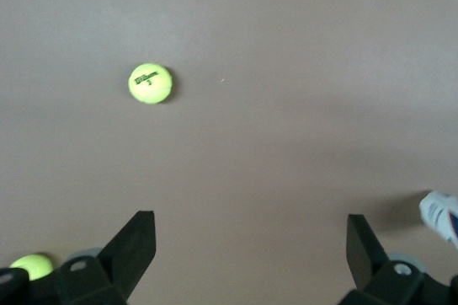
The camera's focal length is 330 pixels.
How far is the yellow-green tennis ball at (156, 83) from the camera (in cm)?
53.0
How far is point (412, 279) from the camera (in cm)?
10.0
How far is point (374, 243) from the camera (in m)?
0.124
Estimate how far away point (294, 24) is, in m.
0.600
